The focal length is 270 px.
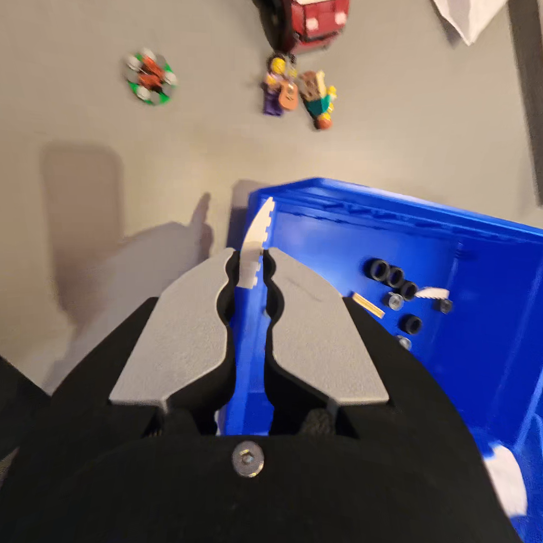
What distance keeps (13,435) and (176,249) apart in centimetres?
27.7

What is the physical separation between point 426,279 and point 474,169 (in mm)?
137

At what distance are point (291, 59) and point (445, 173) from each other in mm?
212

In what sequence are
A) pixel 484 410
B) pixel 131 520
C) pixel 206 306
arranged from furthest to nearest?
1. pixel 484 410
2. pixel 206 306
3. pixel 131 520

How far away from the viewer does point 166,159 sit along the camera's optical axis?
0.207 metres

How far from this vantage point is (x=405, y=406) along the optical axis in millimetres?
65

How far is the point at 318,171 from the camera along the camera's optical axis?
10.17 inches

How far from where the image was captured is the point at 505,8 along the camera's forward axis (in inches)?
11.66

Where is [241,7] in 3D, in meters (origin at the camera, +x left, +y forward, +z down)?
(0.024, 0.203, -0.200)

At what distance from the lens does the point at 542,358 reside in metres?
0.281

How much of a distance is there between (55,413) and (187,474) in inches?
1.39

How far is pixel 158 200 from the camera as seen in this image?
8.31 inches

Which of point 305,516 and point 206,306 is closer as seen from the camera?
point 305,516

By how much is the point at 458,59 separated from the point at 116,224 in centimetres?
36.6

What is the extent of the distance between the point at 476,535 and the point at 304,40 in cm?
26.7

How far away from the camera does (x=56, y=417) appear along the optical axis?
0.188 feet

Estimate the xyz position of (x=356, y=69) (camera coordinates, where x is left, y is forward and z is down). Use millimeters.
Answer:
(-74, 250, -182)

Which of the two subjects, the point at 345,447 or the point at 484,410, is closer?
the point at 345,447

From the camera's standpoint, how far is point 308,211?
233 millimetres

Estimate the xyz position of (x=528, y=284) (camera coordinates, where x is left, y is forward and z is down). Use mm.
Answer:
(-252, 291, 12)

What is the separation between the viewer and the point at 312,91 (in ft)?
0.735

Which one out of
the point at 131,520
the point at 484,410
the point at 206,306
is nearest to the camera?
the point at 131,520

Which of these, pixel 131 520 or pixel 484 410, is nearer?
pixel 131 520
